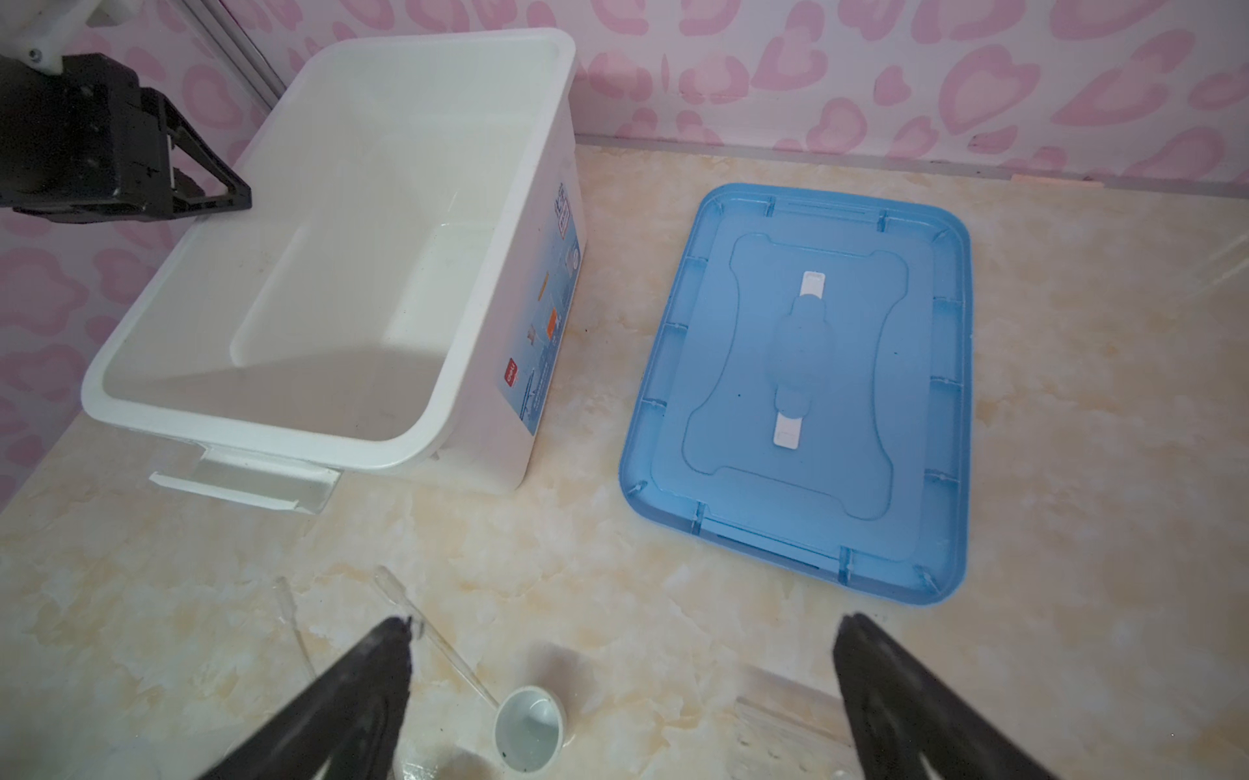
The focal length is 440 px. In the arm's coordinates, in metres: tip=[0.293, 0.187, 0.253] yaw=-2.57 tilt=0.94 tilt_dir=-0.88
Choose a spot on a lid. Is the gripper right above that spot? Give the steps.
Lid: pixel (800, 440)
Going straight down, the gripper lands at: (670, 630)
Offset right in the picture ≈ 0.110 m
Offset up in the picture ≈ 0.127 m
Picture right, in the arm's axes = (cos(yaw), sin(yaw)) = (cos(-2.57), sin(-2.57)) = (-0.841, -0.541)
Picture up, in the arm's axes = (-sin(yaw), cos(yaw)) = (0.541, -0.841)
Move = offset right × picture right + offset up × picture up = 0.110 × (-0.841, -0.541) + 0.127 × (0.541, -0.841) = (-0.024, -0.166) m
New position = tip + move = (0.293, 0.187) + (-0.024, -0.166) = (0.269, 0.021) m
Distance to move = √((-0.024)² + (-0.166)²) = 0.168 m
Lined up (within 0.02 m)? 0.168 ≥ 0.02, so no
